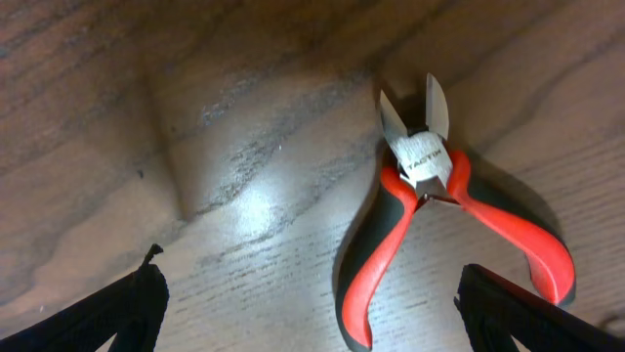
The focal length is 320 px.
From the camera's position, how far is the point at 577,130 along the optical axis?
96 millimetres

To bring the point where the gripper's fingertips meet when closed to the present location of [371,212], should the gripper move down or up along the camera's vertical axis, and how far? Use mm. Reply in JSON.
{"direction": "up", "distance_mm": 22}

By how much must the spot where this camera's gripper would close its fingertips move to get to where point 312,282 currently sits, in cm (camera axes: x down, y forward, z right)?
(0.7, 3.0, 0.1)

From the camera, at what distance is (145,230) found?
0.365 feet

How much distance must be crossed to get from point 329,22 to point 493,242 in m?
0.097

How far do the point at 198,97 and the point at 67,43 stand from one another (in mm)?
35

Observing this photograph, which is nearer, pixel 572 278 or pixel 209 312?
pixel 572 278

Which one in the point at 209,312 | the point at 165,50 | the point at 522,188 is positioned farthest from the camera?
the point at 209,312

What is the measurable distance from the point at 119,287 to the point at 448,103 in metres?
0.100

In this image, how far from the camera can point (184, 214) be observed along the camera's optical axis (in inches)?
4.27

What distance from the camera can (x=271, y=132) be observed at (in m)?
0.095

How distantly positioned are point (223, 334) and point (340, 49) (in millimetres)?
126

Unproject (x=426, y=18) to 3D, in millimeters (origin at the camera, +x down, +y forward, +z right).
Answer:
(-40, 81, 30)

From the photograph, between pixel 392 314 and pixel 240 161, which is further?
pixel 392 314

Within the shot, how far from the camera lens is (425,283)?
12.5 cm

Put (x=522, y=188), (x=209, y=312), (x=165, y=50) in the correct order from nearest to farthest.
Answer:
1. (x=165, y=50)
2. (x=522, y=188)
3. (x=209, y=312)

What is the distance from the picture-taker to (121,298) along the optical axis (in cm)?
7.4

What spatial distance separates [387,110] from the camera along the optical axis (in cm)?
8.7

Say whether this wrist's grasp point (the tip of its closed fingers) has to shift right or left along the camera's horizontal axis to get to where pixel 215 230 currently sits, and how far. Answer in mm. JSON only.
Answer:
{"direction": "left", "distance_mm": 33}

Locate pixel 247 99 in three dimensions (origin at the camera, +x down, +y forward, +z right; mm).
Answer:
(-21, 90, -18)

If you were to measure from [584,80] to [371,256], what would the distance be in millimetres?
80

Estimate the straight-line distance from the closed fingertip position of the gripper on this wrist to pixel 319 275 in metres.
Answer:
0.028

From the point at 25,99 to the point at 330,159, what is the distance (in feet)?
0.292

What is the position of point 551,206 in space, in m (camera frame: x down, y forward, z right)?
(0.011, 0.109, 0.084)

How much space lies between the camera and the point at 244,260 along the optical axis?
0.389ft

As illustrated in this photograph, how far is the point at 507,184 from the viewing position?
0.343 feet

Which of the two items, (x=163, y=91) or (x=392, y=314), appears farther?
(x=392, y=314)
